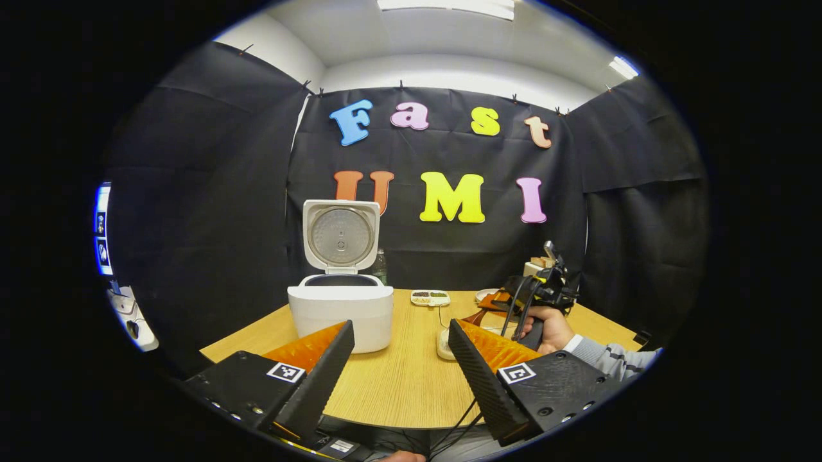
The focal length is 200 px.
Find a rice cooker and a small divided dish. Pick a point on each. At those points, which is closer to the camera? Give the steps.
Rice cooker: at (340, 314), depth ≈ 34.2 cm
Small divided dish: at (430, 297), depth ≈ 76.2 cm
Depths: 34.2 < 76.2
Answer: rice cooker
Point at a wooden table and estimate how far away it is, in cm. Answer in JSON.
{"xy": [398, 385], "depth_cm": 27.3}
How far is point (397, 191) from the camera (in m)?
1.004
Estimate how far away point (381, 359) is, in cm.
36.1
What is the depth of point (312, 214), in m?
0.532
